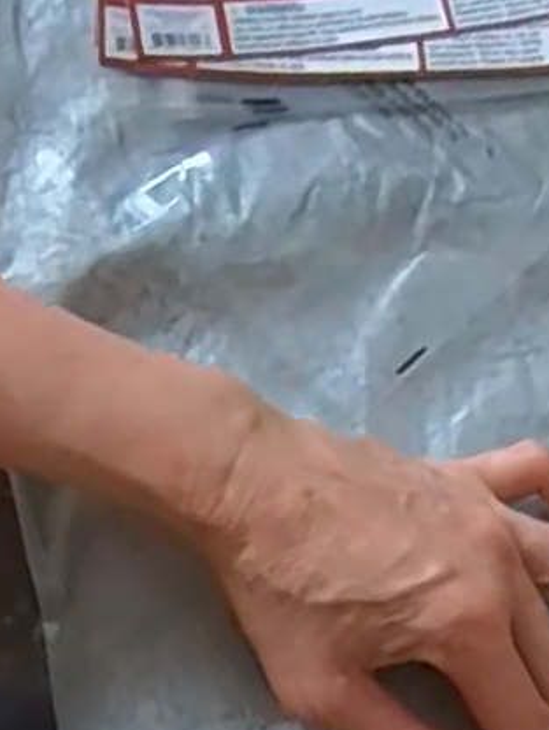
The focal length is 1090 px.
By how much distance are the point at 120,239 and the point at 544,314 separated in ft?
0.534

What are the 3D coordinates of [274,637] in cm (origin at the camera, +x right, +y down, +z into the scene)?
(0.0, 8.1, 32.7)

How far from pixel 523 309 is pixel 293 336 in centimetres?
8.8

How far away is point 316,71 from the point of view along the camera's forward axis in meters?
0.443

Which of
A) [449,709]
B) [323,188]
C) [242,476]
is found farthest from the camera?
[323,188]

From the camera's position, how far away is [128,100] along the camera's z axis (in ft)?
1.381

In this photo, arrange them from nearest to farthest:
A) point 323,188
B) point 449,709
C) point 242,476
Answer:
1. point 242,476
2. point 449,709
3. point 323,188

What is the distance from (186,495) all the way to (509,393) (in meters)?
0.142

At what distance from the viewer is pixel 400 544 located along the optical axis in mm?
327

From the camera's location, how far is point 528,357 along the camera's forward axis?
0.412 metres

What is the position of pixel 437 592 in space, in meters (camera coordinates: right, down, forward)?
(0.047, 0.066, 0.320)

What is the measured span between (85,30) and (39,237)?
0.091 metres

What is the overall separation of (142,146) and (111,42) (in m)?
0.044

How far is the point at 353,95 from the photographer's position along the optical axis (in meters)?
0.443

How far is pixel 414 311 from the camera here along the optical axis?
0.413 meters

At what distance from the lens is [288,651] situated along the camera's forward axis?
1.073ft

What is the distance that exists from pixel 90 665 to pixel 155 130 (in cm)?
20.1

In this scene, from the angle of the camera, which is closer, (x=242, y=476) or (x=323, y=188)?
(x=242, y=476)

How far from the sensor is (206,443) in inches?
12.88

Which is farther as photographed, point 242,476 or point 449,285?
point 449,285

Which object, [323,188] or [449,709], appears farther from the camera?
[323,188]

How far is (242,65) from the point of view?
43.8cm

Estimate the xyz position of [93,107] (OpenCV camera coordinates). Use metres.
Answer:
(-0.070, -0.100, 0.417)
